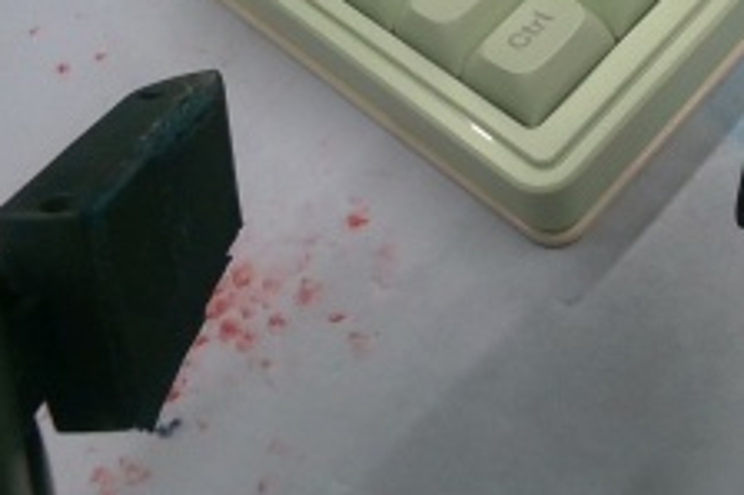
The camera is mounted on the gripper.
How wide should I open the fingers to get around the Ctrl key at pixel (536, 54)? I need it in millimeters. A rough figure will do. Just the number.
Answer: 22
